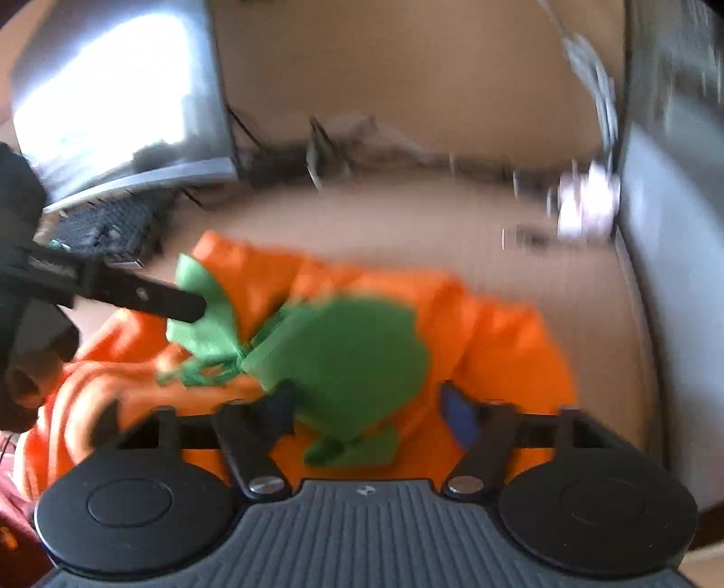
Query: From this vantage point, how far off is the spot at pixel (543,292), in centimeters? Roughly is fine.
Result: Looks like 24 centimeters.
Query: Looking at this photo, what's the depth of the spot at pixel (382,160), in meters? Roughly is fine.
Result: 0.43 meters from the camera.
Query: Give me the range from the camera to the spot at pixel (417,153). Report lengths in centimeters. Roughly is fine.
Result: Roughly 41 centimeters from the viewpoint.
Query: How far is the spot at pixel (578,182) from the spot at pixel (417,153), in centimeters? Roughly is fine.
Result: They're about 21 centimeters apart.
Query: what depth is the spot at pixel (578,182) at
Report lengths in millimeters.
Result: Around 291 millimeters.
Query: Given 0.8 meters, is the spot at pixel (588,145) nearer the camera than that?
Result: yes
